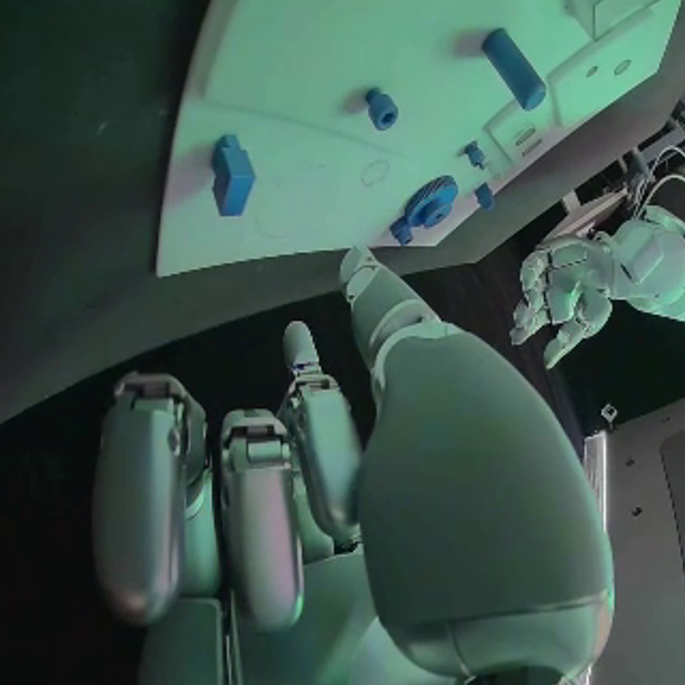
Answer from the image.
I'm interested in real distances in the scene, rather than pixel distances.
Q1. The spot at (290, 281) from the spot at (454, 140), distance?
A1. 19.9cm

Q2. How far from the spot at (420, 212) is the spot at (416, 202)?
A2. 1.6cm

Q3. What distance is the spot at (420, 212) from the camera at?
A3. 27.5cm

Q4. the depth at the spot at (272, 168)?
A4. 15.2cm

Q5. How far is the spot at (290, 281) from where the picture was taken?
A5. 31.4cm

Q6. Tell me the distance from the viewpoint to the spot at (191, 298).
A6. 22.7cm

